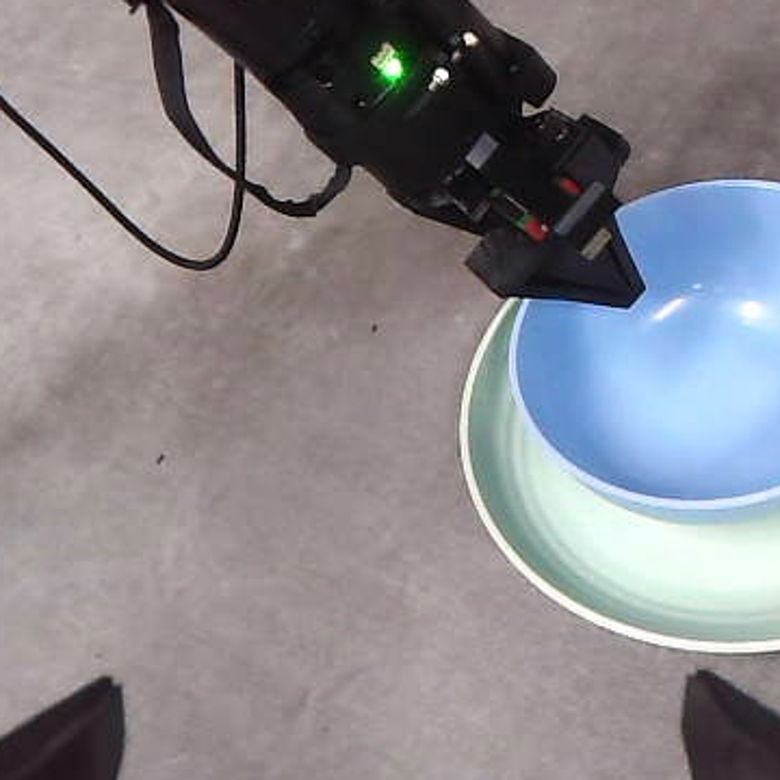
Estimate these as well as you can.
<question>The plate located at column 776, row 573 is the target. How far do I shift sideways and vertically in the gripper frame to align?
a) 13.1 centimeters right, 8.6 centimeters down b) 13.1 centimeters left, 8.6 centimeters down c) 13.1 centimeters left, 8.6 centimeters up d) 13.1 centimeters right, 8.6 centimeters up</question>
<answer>a)</answer>
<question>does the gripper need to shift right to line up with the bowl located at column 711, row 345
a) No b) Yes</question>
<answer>b)</answer>
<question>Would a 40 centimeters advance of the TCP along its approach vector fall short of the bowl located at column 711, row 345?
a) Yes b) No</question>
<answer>b)</answer>
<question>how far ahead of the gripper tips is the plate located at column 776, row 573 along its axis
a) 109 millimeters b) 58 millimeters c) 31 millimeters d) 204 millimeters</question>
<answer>d)</answer>
